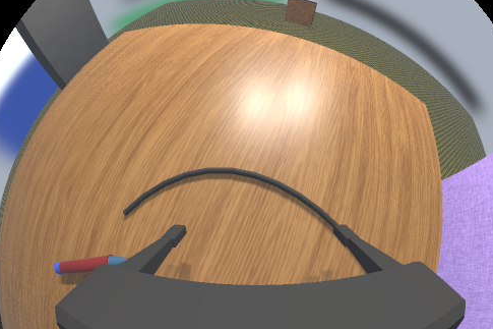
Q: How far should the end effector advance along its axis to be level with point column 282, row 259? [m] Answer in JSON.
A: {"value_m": 0.012}
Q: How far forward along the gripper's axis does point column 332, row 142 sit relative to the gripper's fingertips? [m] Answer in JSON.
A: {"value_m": 0.073}
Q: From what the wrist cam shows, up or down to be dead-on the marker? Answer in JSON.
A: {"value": "down"}
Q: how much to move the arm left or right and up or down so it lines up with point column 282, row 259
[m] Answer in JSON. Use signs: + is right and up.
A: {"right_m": 0.018, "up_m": -0.032}
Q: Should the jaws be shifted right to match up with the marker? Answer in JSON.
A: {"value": false}
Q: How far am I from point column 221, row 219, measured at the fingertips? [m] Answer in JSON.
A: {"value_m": 0.042}
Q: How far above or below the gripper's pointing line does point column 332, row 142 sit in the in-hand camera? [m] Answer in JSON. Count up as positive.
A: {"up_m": 0.065}
